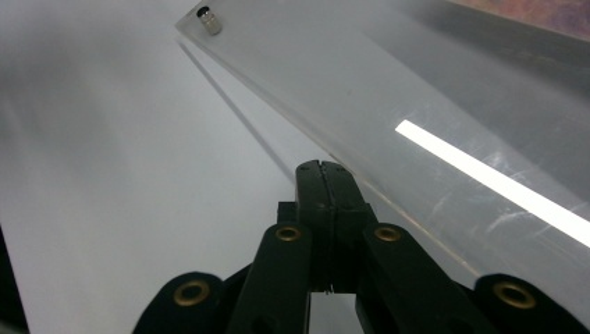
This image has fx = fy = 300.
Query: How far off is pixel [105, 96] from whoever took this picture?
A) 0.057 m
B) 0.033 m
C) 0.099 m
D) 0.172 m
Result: D
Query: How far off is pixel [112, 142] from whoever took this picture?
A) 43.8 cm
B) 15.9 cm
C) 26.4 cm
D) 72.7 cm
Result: B
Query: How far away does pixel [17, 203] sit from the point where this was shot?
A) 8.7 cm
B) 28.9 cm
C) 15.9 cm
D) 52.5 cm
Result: C
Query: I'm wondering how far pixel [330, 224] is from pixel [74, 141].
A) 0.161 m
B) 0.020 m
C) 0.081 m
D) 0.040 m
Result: A
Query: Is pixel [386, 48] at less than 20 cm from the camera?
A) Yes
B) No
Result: A
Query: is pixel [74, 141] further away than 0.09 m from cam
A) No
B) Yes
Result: B
